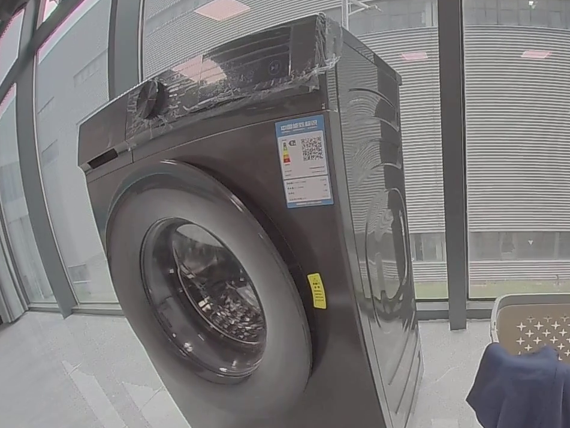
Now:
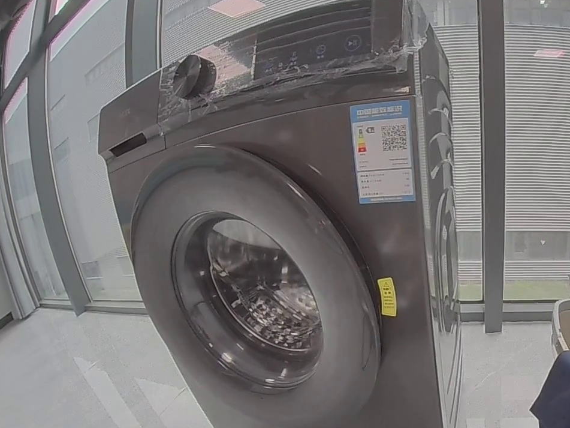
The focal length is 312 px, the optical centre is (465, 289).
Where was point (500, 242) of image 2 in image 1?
[463, 242]
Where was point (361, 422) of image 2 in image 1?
[310, 409]
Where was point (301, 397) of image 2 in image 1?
[251, 386]
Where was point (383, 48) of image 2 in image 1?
[298, 71]
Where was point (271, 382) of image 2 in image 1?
[224, 371]
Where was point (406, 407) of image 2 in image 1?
[346, 395]
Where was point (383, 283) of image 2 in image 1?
[312, 279]
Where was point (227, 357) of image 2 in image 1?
[188, 347]
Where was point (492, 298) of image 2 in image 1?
[455, 296]
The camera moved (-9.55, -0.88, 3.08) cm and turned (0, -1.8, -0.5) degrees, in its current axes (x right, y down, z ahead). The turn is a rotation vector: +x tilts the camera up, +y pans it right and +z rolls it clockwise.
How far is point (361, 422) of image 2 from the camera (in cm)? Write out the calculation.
Same point in image 1: (310, 409)
Lens distortion: too large to triangulate
Depth ≈ 50.8 cm
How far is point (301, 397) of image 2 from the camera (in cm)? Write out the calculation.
Same point in image 1: (251, 386)
Lens distortion: too large to triangulate
Depth ≈ 47.0 cm
